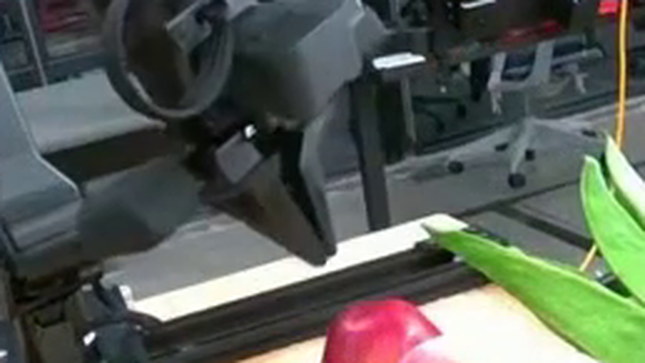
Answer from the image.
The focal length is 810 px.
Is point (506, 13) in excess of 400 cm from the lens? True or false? false
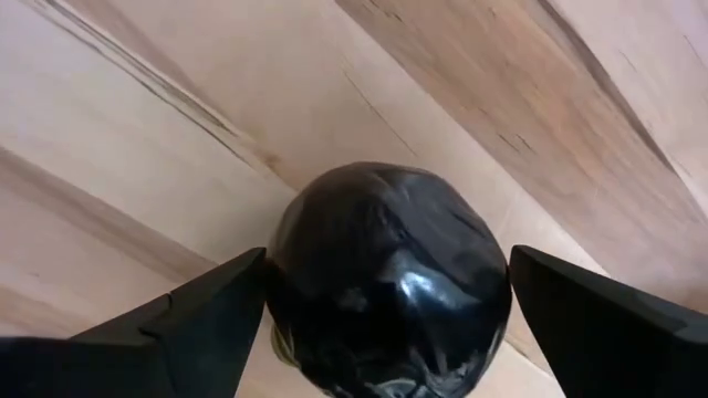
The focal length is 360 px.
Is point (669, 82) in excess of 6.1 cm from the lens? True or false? true
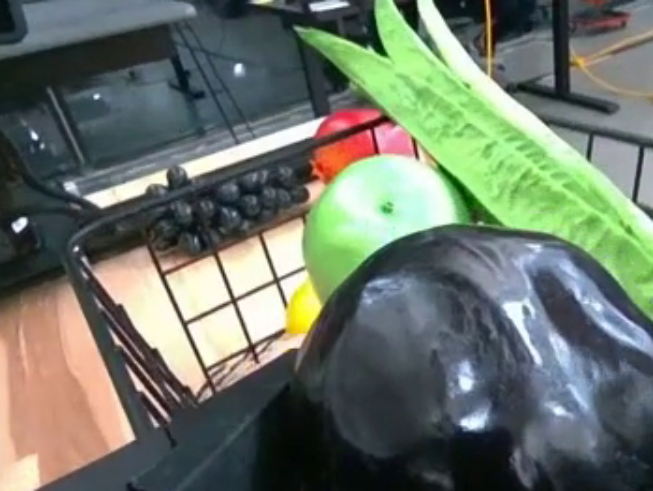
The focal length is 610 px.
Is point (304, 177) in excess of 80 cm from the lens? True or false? false
